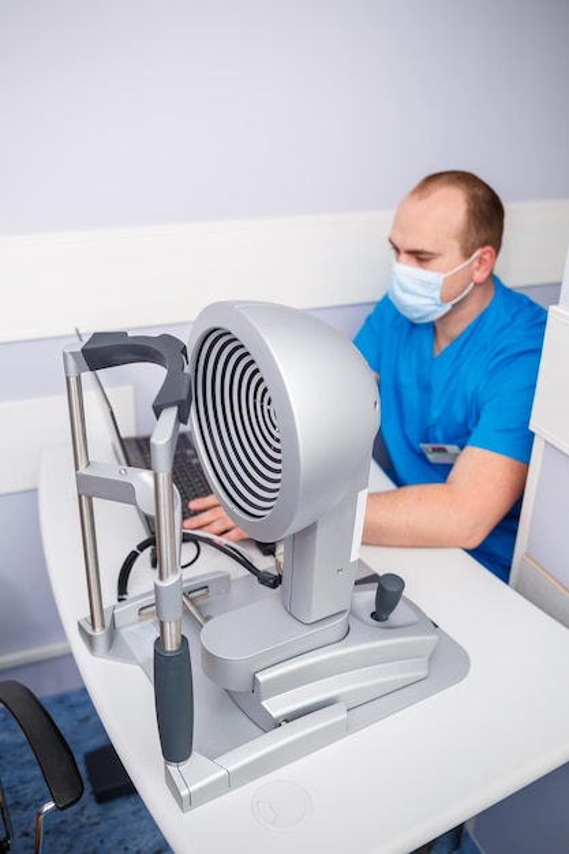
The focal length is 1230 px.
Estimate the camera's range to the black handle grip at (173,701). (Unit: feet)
4.6 feet.

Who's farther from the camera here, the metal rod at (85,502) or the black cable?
The black cable.

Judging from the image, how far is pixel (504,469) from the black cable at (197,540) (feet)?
1.7 feet.

